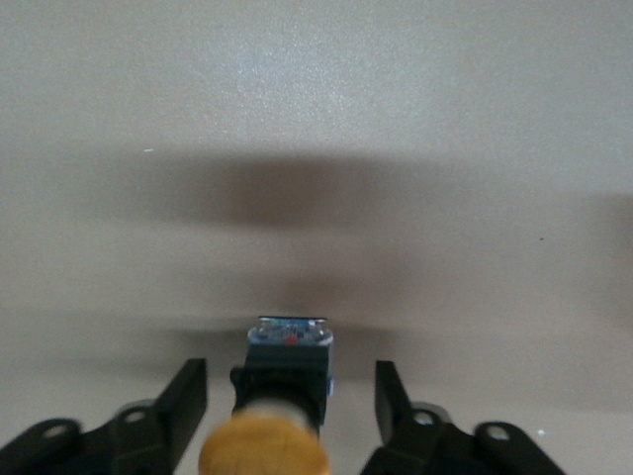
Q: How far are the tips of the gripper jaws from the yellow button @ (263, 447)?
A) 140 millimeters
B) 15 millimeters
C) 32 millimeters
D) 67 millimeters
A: D
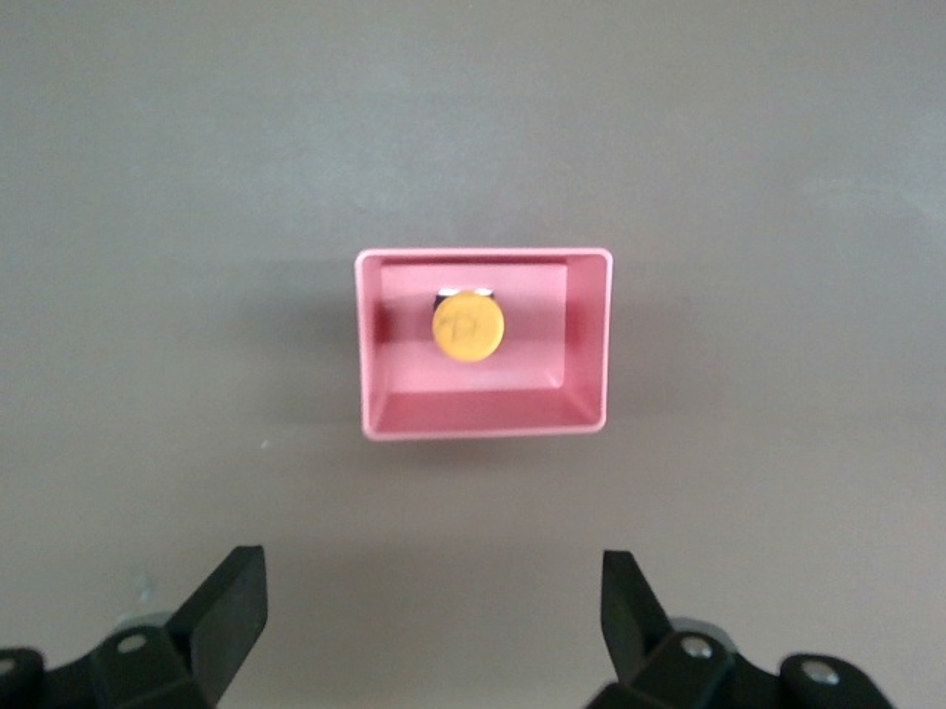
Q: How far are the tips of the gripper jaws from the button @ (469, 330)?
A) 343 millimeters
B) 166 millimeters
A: B
